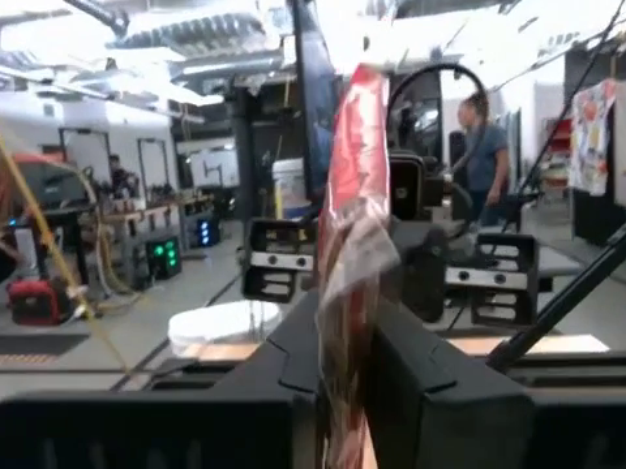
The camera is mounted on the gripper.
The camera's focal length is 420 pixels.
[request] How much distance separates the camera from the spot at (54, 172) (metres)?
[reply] 4.434 metres.
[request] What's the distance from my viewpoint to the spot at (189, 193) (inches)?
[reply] 211.6 inches.
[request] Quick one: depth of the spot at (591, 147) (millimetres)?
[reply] 3851 millimetres.
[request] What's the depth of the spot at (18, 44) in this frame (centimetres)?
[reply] 441.9 centimetres.
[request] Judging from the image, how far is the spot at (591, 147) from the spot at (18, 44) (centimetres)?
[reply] 583.5 centimetres.
